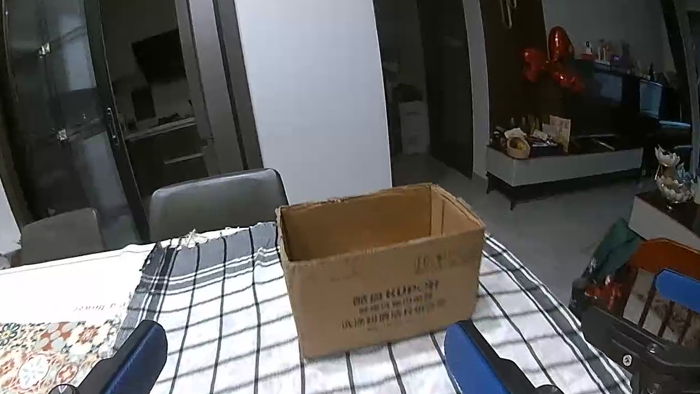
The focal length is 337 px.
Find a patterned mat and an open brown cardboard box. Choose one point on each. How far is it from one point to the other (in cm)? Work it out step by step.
Patterned mat: pixel (31, 356), depth ≈ 43.8 cm
Open brown cardboard box: pixel (381, 272), depth ≈ 35.0 cm
Gap across the image ≈ 62.5 cm
Depth gap = 43.8 - 35.0 = 8.8 cm
Straight-line distance = sqrt(gap across the image^2 + depth gap^2) = sqrt(62.5^2 + 8.8^2) = 63.1 cm
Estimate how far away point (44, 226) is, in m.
0.807
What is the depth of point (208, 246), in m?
0.732
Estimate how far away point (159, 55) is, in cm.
305.0
